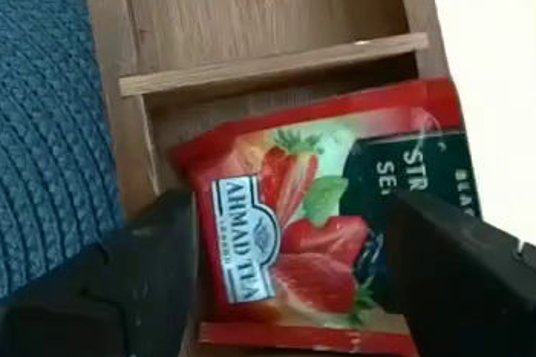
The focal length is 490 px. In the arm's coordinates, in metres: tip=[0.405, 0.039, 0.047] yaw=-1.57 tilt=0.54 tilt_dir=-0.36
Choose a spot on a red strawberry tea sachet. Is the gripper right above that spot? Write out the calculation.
Red strawberry tea sachet: pixel (328, 225)
Spot straight below the gripper: (255, 193)
Gap right in the picture: about 0.020 m
Gap up in the picture: about -0.009 m
Picture right, in the arm's axes = (cos(yaw), sin(yaw)) = (cos(-1.57), sin(-1.57)) = (0.001, -1.000)
Picture up, in the arm's axes = (-sin(yaw), cos(yaw)) = (1.000, 0.001)
Move = gap right * picture right + gap up * picture up = 0.020 * (0.001, -1.000) + (-0.009) * (1.000, 0.001) = (-0.009, -0.020) m
New position = tip + move = (0.405, 0.039) + (-0.009, -0.020) = (0.396, 0.019) m
Distance to move = sqrt((-0.009)^2 + (-0.020)^2) = 0.022 m
Lined up (within 0.02 m)? 0.022 >= 0.02, so no
